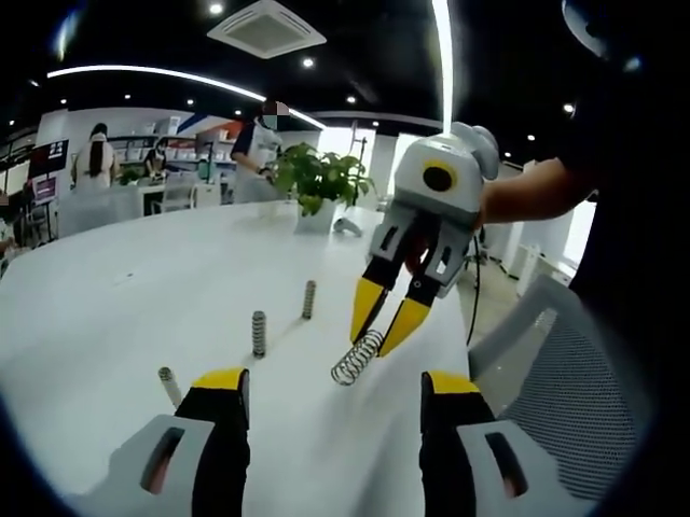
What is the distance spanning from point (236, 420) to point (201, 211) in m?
1.110

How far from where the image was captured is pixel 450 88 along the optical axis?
6.894 ft

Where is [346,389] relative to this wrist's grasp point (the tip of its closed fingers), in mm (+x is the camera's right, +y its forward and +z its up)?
(2, 96, -68)

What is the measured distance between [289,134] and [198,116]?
2.403 metres

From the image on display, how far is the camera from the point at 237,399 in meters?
0.076

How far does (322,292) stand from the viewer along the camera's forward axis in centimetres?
40.4

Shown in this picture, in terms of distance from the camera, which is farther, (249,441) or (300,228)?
(300,228)

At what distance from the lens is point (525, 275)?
2.999 metres

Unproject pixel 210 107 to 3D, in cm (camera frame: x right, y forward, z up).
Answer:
(-278.9, 335.5, 341.0)

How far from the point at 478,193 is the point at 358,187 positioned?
75.4 centimetres

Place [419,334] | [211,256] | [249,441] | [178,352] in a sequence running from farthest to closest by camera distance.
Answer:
[211,256] > [419,334] > [178,352] > [249,441]

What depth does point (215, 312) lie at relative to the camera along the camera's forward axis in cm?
28.6

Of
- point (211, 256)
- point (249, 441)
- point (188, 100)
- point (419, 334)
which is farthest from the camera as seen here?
point (188, 100)

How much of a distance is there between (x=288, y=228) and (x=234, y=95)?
16.726 ft

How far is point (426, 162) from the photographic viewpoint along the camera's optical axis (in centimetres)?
14.7

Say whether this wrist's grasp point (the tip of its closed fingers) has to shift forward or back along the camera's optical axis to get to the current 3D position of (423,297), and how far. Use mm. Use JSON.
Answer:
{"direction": "forward", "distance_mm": 44}

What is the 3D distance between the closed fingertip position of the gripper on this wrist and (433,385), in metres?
0.048

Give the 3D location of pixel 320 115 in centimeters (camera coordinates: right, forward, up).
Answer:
(-49.8, 453.9, 359.4)

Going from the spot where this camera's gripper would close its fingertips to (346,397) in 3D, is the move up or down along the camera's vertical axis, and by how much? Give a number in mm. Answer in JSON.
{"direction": "down", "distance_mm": 72}

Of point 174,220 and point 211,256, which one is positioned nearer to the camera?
point 211,256

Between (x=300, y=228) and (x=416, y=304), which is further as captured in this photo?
(x=300, y=228)

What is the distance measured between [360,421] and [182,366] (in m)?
0.191

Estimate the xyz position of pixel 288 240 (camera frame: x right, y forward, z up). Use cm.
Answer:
(-16.0, 66.7, 7.9)

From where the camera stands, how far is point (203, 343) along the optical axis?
22.6 centimetres

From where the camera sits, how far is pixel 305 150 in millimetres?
773

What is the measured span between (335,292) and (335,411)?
0.807 feet

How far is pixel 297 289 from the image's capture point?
0.398 m
